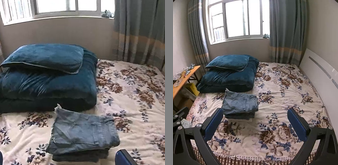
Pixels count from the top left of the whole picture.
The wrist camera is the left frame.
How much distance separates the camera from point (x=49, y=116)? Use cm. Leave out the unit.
95.2

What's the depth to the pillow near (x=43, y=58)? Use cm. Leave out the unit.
107.1

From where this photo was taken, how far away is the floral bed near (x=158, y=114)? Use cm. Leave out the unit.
102.3

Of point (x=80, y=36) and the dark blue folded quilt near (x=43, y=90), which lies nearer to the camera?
dark blue folded quilt near (x=43, y=90)

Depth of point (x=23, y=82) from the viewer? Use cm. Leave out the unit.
97.0

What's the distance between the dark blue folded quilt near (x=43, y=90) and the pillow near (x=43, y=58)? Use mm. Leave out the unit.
277

